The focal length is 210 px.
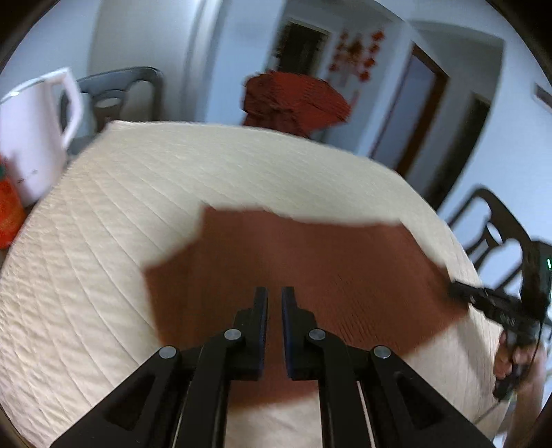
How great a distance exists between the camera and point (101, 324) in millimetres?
121

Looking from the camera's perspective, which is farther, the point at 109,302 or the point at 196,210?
the point at 196,210

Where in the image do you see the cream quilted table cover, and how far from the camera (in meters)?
[138,207], 0.224 meters

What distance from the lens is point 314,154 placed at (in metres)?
0.480

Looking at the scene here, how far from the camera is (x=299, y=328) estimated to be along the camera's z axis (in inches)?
3.37

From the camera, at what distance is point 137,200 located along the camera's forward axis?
0.231 meters

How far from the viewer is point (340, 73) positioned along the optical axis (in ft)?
7.176

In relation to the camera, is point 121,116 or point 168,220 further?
point 121,116

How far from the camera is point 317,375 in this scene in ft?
0.213

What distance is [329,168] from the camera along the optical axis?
0.437m

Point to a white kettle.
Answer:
(35, 134)

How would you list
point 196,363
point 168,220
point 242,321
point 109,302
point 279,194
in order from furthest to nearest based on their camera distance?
point 279,194
point 168,220
point 109,302
point 242,321
point 196,363

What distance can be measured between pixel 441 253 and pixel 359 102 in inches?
93.63

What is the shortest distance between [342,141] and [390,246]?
2.505 meters

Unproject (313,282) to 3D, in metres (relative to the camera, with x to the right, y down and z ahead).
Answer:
(0.041, 0.044, 0.202)

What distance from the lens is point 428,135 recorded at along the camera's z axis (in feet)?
7.181

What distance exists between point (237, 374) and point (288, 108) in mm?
889

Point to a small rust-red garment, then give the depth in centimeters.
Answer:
(293, 269), 20.7 centimeters

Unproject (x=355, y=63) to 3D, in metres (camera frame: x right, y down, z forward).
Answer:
(1.065, -2.192, 1.869)

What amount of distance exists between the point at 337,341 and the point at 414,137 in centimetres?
352.2
